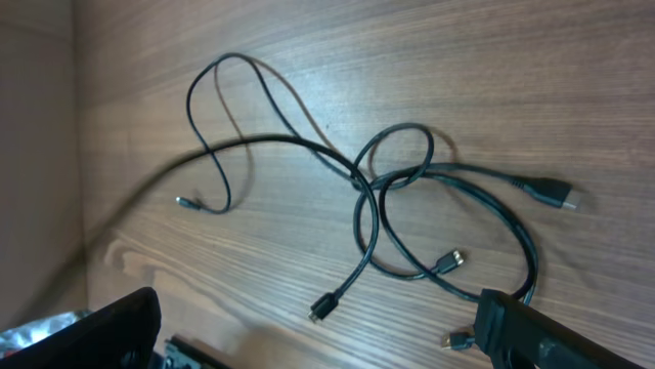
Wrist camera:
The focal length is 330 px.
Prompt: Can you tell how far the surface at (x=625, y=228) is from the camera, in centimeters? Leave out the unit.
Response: 25.6

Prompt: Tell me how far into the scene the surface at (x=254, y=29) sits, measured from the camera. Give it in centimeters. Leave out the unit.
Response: 46.1

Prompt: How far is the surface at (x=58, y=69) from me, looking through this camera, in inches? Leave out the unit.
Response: 30.8

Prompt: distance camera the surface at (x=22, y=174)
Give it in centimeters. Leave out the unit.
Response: 74.0

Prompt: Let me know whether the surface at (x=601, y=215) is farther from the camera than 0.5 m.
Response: no

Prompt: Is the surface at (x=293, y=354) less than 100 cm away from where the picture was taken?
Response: yes

